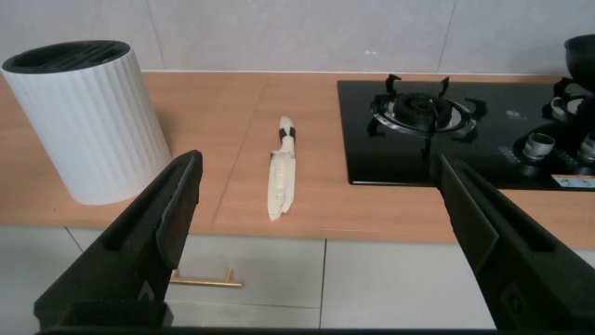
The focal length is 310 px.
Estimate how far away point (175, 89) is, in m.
0.78
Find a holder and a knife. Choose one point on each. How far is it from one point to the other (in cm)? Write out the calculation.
Holder: at (88, 121), depth ≈ 37.0 cm
Knife: at (282, 167), depth ≈ 49.8 cm
Difference across the image ≈ 23.6 cm
Depth difference = 49.8 - 37.0 = 12.8 cm
Distance = √(difference across the image² + depth difference²) = √(23.6² + 12.8²) = 26.8 cm
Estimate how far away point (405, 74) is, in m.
0.84
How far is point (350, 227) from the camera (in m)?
0.42
